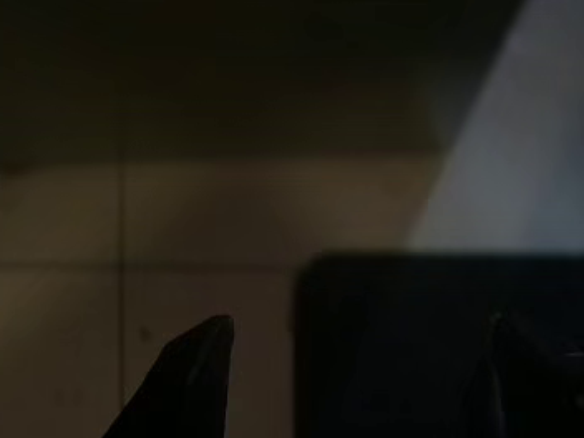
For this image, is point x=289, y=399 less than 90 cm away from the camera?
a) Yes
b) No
a
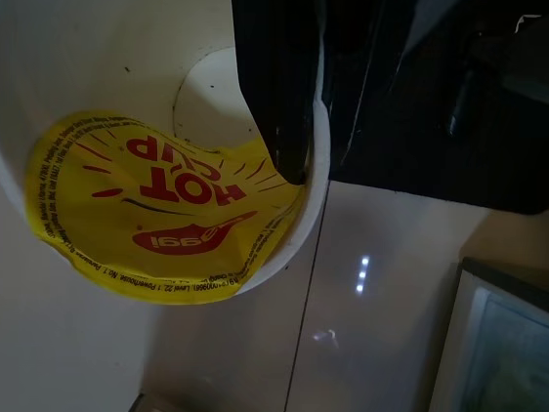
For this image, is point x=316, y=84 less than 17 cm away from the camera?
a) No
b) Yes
b
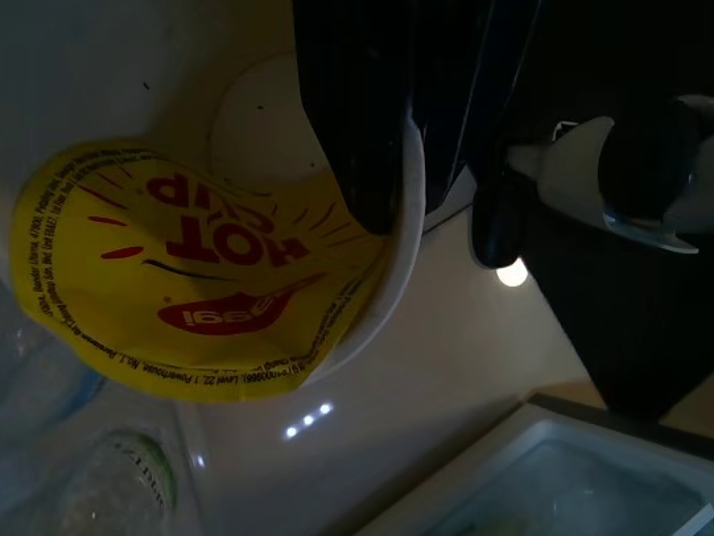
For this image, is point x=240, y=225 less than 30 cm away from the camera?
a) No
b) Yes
b
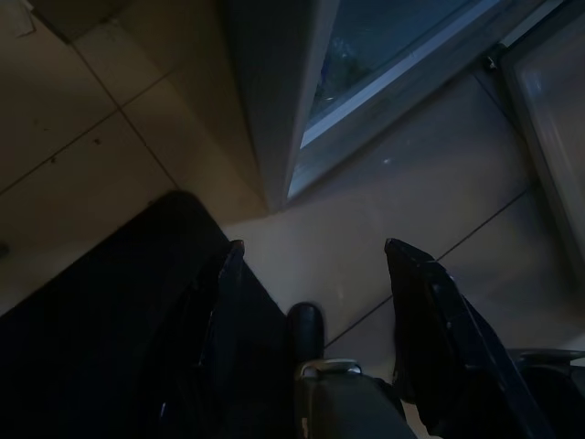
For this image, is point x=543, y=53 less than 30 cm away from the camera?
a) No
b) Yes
a
